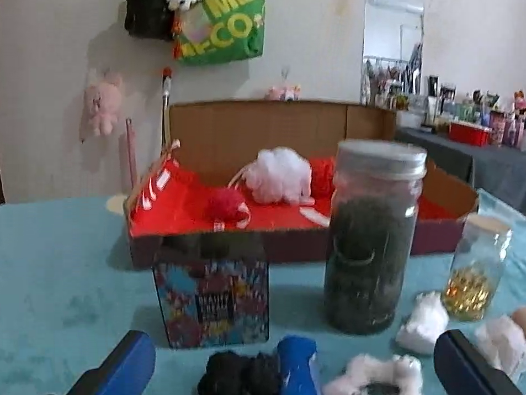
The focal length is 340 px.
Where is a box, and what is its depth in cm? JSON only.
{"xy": [211, 280], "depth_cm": 19.3}
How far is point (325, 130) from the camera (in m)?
0.529
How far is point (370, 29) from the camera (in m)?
1.255
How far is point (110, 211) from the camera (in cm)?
43.9
